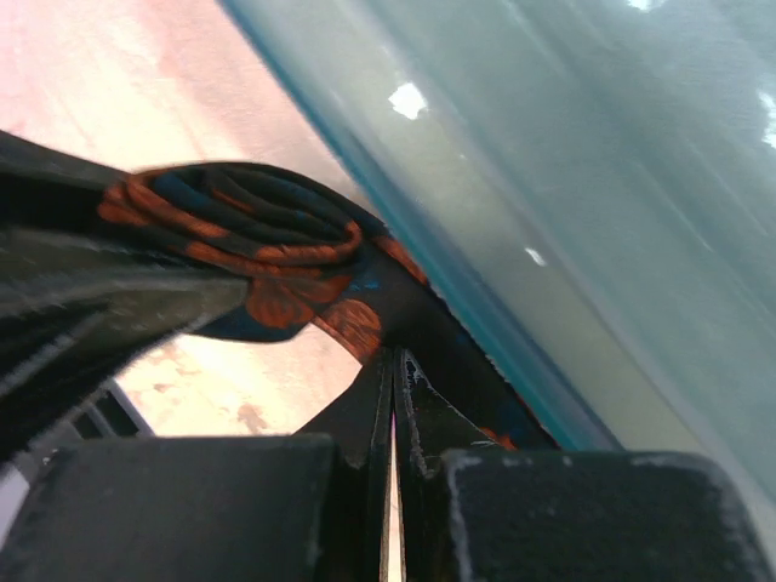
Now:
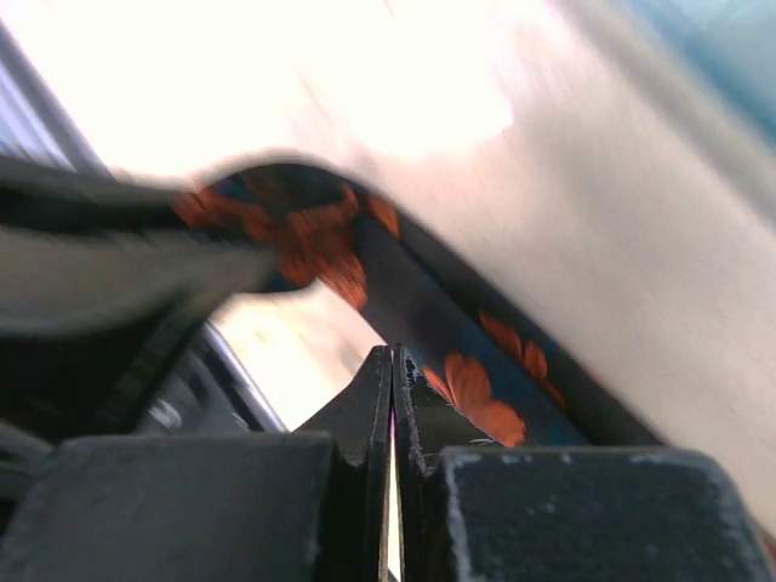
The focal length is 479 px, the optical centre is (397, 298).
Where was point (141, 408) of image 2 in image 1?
moved
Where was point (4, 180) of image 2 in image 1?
moved
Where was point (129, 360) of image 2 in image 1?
moved
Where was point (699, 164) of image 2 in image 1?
[560, 289]
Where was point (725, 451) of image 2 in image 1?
hidden
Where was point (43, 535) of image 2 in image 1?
on the gripper
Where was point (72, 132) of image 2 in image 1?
out of view
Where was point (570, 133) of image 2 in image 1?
[453, 244]
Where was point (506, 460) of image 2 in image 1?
on the gripper
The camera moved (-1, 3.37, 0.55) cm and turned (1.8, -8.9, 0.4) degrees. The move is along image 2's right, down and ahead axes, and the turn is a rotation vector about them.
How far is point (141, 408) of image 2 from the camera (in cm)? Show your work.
Same point in image 1: it moved, so can't triangulate
Estimated depth ≈ 11.6 cm
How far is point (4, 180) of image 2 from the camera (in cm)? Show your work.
Same point in image 1: it moved, so can't triangulate
Estimated depth ≈ 8.3 cm
